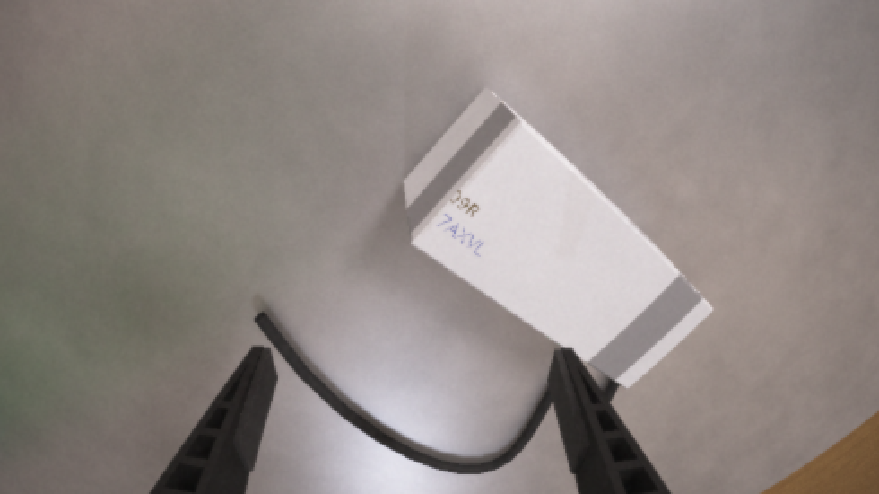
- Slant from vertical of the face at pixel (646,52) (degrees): 90
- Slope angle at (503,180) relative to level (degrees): 0
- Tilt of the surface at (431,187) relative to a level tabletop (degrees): 90
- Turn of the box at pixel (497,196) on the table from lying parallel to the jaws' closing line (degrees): 39
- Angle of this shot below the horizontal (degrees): 60
